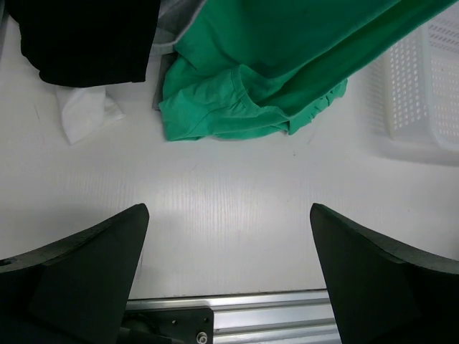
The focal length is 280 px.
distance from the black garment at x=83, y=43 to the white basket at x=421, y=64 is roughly 445 millimetres
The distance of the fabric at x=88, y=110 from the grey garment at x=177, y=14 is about 156 millimetres.
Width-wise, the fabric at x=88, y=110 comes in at 56 millimetres.
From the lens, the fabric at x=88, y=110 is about 326 millimetres away.
